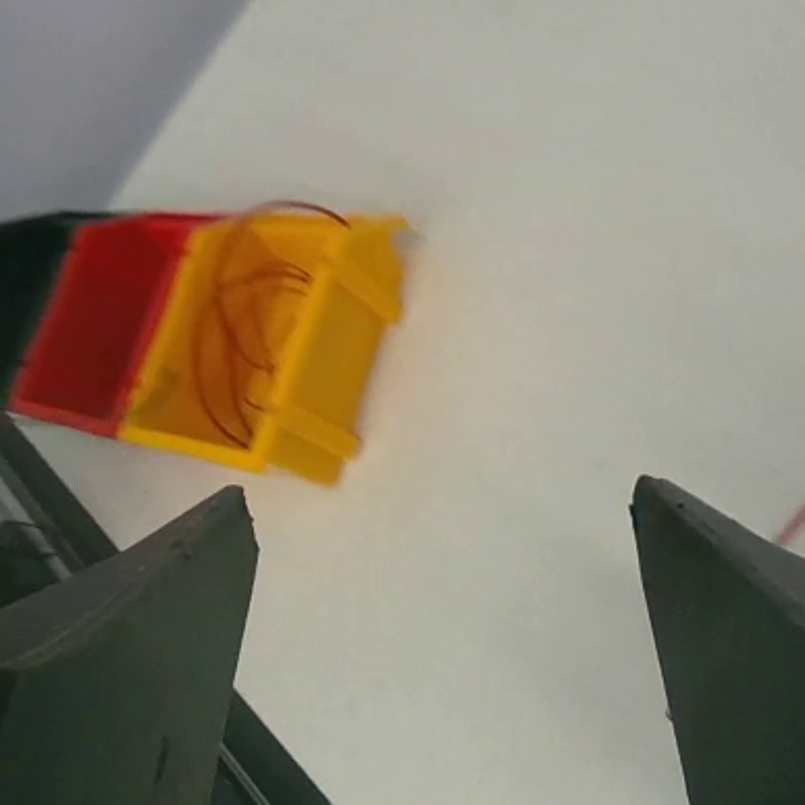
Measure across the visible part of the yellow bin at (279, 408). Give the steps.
Actual size ≈ 12.9 cm
Opposite edges: (169, 300), (370, 363)
Size in pixels = sqrt((370 - 169)^2 + (363 - 300)^2) = 211 px
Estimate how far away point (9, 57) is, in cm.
66.1
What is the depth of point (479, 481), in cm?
45.1
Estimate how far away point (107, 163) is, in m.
0.76
